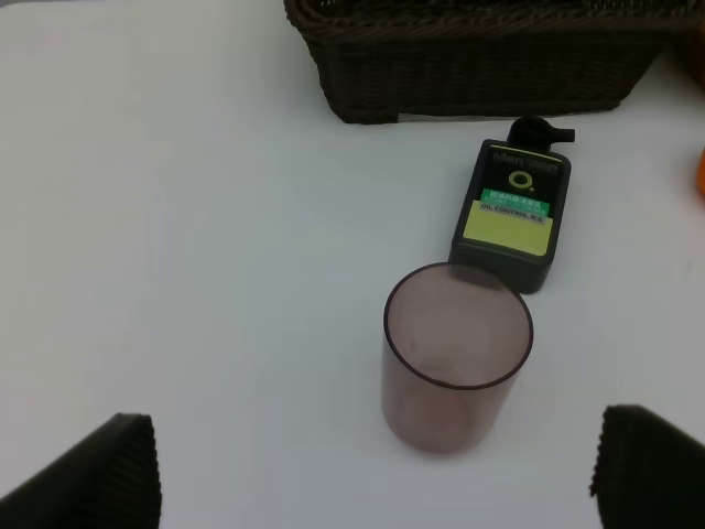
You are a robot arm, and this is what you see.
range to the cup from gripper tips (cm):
24
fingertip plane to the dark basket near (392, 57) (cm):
39
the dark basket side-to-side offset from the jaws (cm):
right by 2
